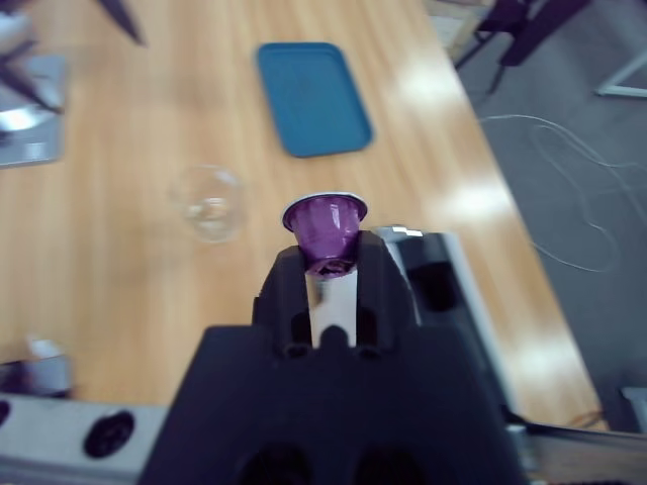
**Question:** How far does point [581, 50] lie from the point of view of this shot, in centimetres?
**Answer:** 234.1 cm

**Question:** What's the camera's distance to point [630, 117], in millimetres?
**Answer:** 2208 mm

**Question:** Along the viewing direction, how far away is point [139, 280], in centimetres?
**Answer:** 37.0 cm

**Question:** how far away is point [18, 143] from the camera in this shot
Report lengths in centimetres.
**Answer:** 38.1 cm

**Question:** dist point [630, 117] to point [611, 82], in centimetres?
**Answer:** 32.4 cm

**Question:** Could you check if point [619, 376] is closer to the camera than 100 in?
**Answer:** yep

